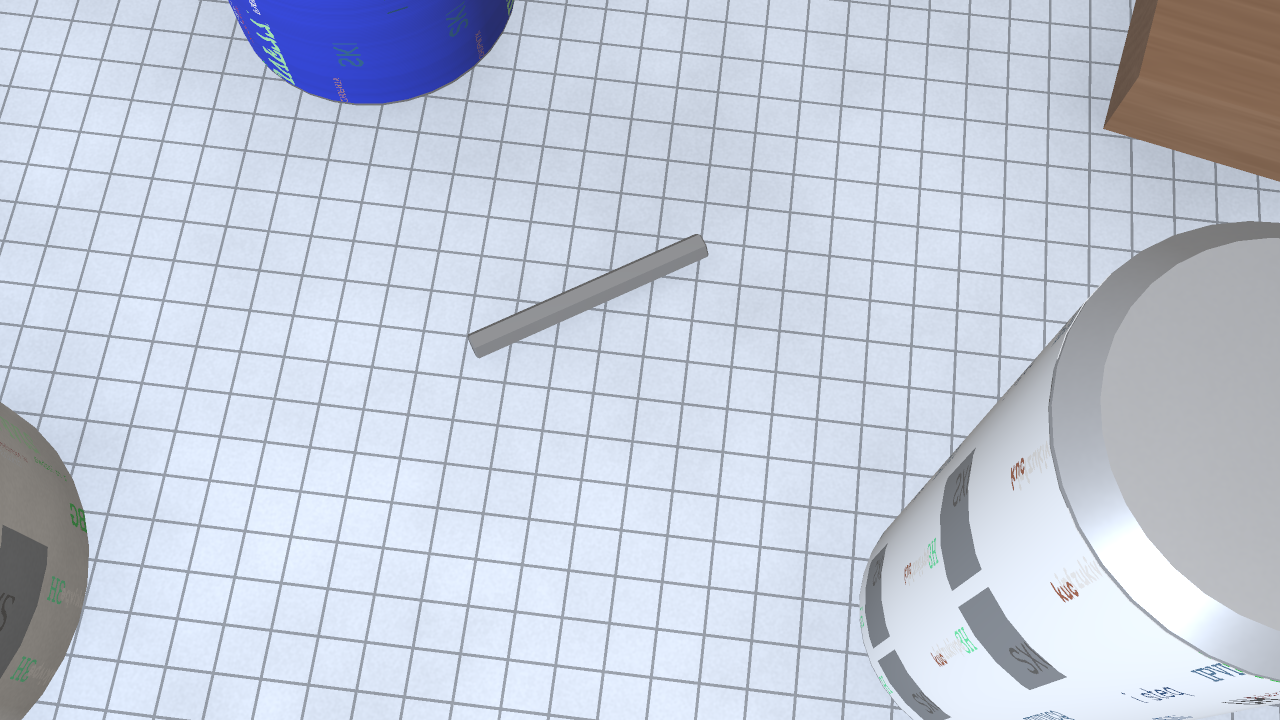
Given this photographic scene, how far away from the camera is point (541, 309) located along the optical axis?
28.3cm

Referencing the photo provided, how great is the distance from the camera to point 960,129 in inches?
12.02

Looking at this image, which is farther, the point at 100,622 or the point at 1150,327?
the point at 100,622

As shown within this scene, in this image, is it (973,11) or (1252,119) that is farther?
(973,11)

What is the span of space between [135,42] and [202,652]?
145mm

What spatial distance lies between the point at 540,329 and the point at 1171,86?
0.477 ft

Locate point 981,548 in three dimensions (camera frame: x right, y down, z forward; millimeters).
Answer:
(45, 25, 175)

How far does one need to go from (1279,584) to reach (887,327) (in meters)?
0.16

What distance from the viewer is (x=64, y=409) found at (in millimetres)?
280

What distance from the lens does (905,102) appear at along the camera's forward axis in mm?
308

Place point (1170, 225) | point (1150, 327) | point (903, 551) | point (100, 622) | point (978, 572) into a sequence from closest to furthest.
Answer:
point (1150, 327) < point (978, 572) < point (903, 551) < point (100, 622) < point (1170, 225)

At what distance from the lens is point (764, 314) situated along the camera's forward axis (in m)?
0.29

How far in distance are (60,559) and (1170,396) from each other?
20.1 centimetres

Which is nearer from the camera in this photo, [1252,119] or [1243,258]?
[1243,258]

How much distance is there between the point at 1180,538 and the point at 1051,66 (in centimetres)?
19.9

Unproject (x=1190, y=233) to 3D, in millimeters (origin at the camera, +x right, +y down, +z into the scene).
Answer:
(64, -15, 153)

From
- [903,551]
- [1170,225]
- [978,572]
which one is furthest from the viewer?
[1170,225]

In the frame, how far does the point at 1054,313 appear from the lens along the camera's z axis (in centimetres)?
29.0

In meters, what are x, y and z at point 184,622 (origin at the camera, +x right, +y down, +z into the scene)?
(-0.092, 0.053, 0.265)

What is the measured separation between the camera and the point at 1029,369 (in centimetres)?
16.8

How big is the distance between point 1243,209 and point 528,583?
181 millimetres

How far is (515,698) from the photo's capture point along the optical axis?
26.1 cm

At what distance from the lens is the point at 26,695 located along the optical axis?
0.816ft
